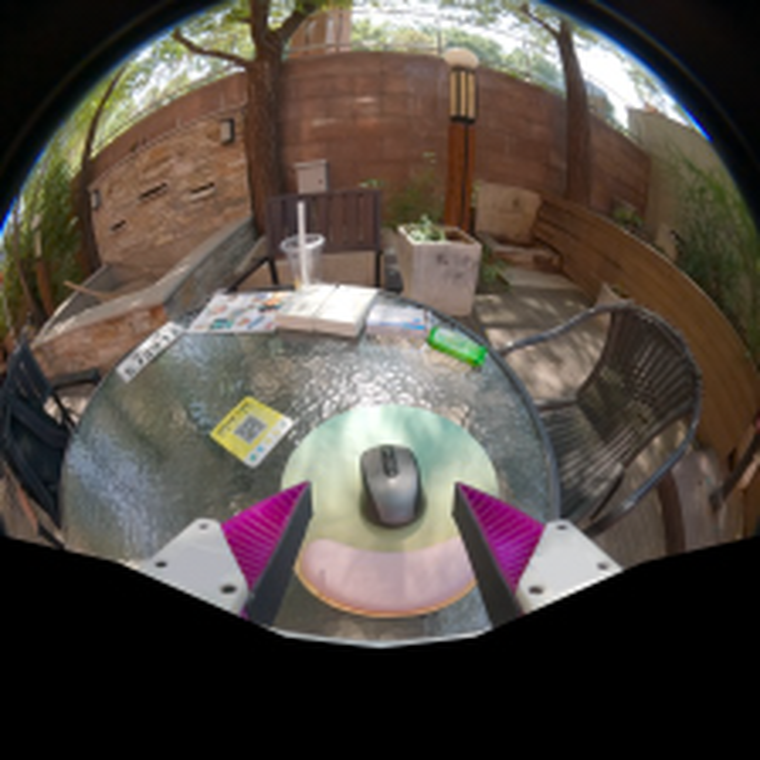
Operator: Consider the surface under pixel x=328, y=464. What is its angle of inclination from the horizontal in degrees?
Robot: 2
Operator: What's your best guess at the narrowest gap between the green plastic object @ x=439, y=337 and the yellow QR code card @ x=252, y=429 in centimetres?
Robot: 23.7
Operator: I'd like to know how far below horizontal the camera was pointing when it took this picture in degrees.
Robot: 44
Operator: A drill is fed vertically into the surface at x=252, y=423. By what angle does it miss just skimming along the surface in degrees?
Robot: 90
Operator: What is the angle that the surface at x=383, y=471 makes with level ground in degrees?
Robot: 14
